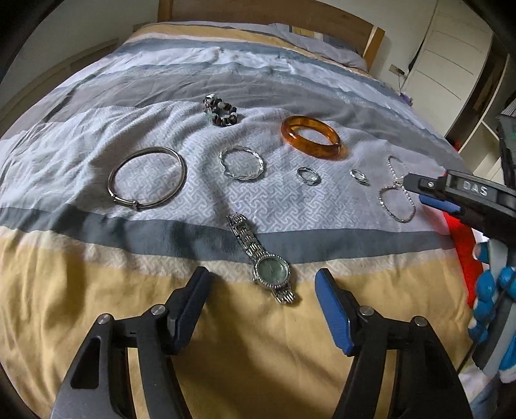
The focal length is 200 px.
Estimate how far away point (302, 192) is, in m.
0.16
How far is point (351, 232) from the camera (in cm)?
14.6
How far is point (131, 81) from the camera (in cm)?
24.7
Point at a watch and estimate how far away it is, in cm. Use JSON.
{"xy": [271, 269], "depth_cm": 11.8}
